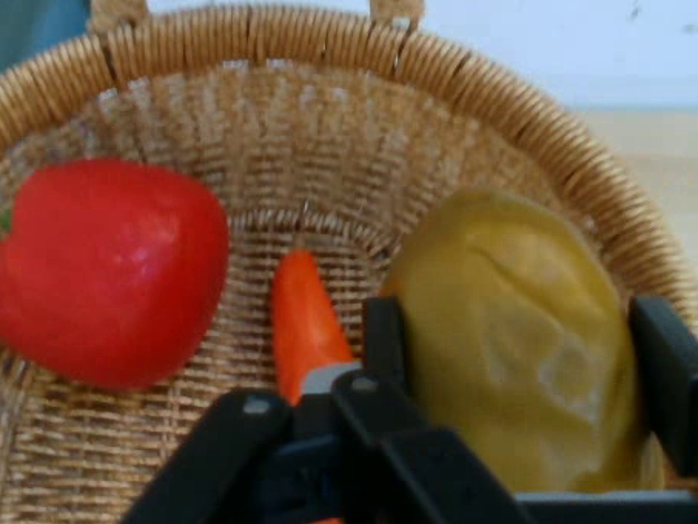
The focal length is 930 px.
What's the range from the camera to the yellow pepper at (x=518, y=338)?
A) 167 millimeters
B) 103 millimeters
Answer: A)
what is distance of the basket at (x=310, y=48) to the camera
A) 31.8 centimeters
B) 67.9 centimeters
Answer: A)
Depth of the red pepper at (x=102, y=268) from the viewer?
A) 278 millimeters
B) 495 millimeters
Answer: A)
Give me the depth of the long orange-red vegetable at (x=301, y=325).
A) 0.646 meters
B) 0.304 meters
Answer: B)
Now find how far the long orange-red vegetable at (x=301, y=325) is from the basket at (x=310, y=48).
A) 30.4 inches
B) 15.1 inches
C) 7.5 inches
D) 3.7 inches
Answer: D)
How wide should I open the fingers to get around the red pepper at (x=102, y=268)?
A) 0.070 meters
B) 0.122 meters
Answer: A)
